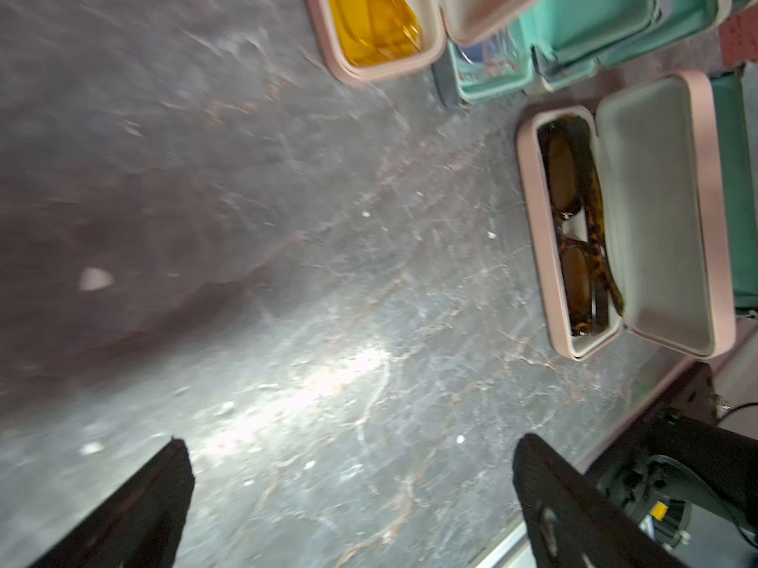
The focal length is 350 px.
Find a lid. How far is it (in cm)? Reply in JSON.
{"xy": [657, 155], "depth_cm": 22.5}
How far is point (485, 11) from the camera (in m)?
0.173
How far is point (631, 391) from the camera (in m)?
0.313
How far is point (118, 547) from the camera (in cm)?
6.6
